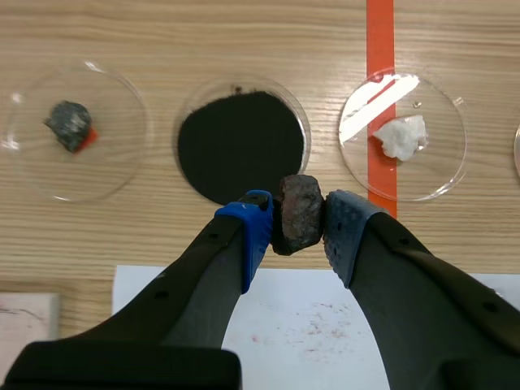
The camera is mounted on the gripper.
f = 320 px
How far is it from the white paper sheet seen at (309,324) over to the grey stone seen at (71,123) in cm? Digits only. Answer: 19.1
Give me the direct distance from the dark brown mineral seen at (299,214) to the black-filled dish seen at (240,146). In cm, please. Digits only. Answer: 9.3
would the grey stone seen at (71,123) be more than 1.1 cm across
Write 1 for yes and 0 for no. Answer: 1
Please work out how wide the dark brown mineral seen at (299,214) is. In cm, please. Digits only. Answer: 2.0
